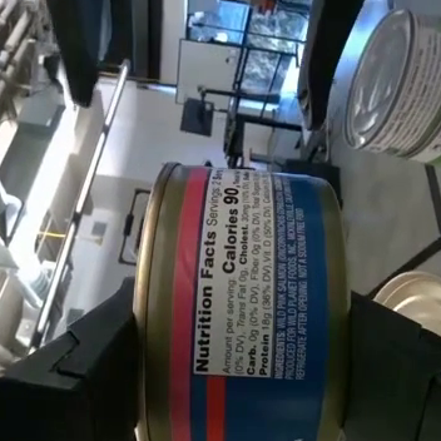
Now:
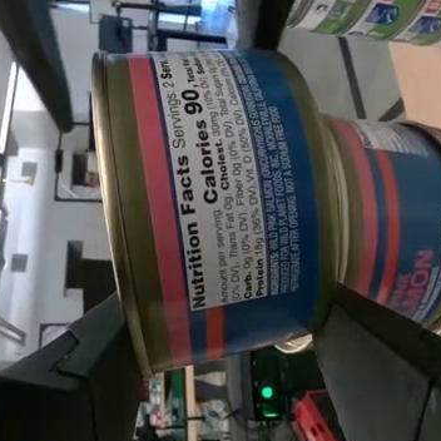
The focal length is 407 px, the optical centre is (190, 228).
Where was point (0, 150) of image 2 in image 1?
[77, 209]
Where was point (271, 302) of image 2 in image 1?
moved
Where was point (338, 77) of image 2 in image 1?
[416, 173]
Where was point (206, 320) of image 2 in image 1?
moved
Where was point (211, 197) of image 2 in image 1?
moved
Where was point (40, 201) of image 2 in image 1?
[104, 260]
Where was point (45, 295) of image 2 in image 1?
hidden
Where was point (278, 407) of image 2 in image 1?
out of view
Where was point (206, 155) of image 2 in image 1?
moved
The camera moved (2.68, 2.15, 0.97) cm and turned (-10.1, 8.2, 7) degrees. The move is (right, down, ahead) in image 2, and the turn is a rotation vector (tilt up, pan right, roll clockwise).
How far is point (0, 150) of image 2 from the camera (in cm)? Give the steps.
Match in image 1: (77, 209)
Lens distortion: small
With the camera's turn undone = (77, 209) rotated by (10.1, -8.2, -7) degrees = (2, 152)
Shift in x = 2 - 0 = 2 px, too small to triangulate
Depth: about 374.6 cm
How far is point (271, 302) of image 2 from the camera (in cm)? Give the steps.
Match in image 1: it moved, so can't triangulate
Depth: about 8.7 cm
